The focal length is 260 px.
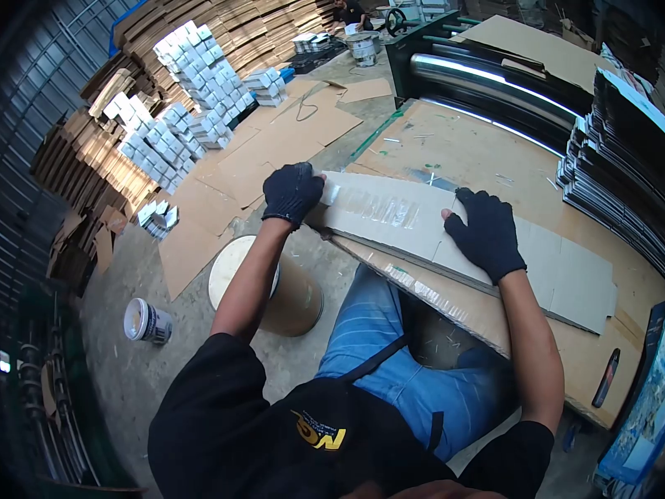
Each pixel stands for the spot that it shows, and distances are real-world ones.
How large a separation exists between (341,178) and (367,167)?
0.07 m

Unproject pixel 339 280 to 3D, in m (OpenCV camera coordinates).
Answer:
(0.039, 0.162, 1.350)

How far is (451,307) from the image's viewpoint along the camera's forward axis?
1.233 ft

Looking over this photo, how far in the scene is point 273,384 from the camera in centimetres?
120.3

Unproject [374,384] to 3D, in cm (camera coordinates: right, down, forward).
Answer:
(8.7, 28.4, 48.1)

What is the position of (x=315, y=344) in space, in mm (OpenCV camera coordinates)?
(-86, 482, 1239)

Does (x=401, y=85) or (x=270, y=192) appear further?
(x=401, y=85)

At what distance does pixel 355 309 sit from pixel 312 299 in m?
0.58

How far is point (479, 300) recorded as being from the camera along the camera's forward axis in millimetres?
368

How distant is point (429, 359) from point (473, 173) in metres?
0.90

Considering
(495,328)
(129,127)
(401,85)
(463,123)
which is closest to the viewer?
(495,328)

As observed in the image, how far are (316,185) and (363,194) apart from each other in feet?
0.32

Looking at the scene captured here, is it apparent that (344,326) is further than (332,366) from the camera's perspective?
Yes

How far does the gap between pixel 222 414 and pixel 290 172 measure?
368 mm

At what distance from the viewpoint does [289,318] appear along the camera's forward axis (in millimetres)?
1197

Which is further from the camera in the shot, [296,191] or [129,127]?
[129,127]

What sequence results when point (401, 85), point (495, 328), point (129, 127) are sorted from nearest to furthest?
point (495, 328)
point (401, 85)
point (129, 127)

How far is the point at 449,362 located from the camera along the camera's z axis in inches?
38.93

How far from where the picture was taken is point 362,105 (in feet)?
6.39

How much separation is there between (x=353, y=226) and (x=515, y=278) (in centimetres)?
28.9

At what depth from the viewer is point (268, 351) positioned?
129.0cm

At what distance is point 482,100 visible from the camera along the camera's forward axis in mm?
659

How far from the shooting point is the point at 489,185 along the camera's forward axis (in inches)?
17.32
